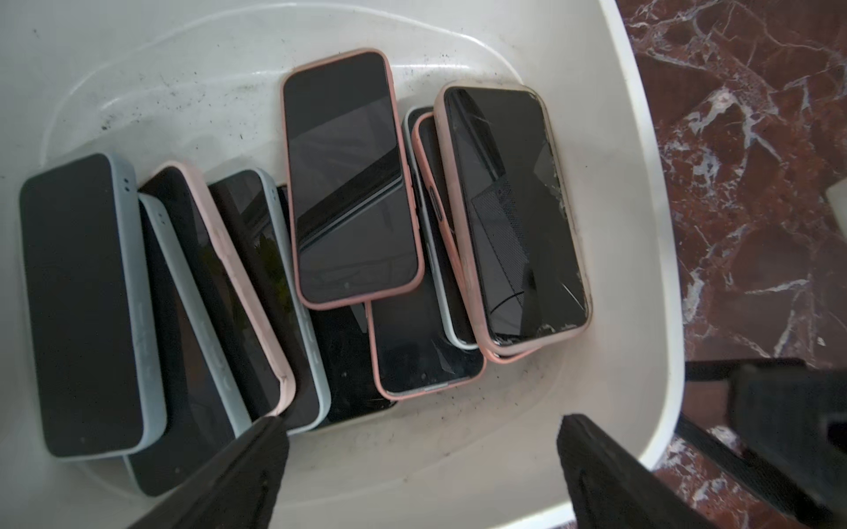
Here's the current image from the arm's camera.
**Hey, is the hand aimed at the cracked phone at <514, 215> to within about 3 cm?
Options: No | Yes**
No

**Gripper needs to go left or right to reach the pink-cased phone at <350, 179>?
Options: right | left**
left

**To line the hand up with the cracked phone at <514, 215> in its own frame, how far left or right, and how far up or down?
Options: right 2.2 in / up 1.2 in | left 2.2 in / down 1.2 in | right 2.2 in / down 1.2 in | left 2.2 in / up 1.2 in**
right 2.2 in / up 1.2 in

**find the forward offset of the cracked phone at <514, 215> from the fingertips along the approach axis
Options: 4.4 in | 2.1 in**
4.4 in

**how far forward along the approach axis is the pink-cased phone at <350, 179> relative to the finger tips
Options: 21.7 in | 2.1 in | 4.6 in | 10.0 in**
4.6 in

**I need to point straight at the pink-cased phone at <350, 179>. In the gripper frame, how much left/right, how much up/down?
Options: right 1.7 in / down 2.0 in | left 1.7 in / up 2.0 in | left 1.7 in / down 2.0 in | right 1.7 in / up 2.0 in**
left 1.7 in / up 2.0 in

